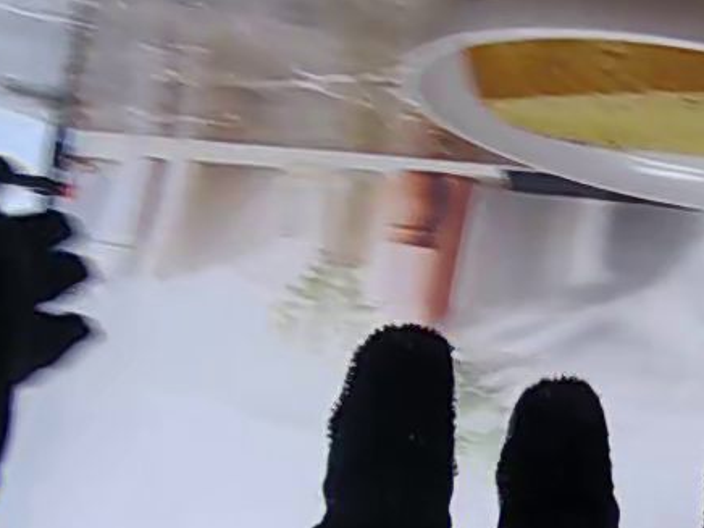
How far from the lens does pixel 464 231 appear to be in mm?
847

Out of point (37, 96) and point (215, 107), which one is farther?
point (37, 96)

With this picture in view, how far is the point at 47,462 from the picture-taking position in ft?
3.928

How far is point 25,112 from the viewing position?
1.003 metres

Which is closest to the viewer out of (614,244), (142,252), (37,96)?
(614,244)

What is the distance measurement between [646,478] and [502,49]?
0.441 metres

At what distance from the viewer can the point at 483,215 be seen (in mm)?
834

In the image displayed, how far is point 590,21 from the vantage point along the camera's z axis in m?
0.290

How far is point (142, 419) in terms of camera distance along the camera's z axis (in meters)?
1.086

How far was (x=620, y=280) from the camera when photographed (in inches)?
28.58

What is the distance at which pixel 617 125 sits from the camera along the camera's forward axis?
1.267 ft

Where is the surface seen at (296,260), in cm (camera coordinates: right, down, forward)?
(-5.4, -0.1, 98.2)

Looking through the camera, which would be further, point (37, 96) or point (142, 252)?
point (142, 252)

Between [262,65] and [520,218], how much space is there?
314mm

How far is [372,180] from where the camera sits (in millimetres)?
936

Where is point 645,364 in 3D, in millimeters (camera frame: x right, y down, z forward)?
(240, 80, 691)

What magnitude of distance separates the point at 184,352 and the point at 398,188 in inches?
13.19

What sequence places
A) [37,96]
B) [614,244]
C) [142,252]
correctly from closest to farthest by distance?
[614,244] < [37,96] < [142,252]

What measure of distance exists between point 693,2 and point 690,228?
44.9 cm

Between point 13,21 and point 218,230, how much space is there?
465 mm

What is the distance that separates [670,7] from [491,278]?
54.3 cm

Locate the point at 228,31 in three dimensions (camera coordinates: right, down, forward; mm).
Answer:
(-64, -127, 532)

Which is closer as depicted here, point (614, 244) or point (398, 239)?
point (614, 244)
